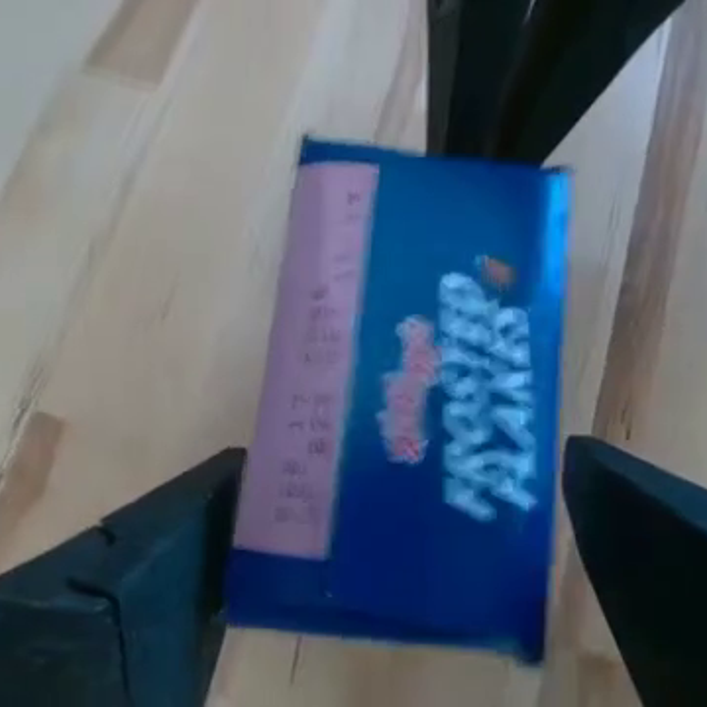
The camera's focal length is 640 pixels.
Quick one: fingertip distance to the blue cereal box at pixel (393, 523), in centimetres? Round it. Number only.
3
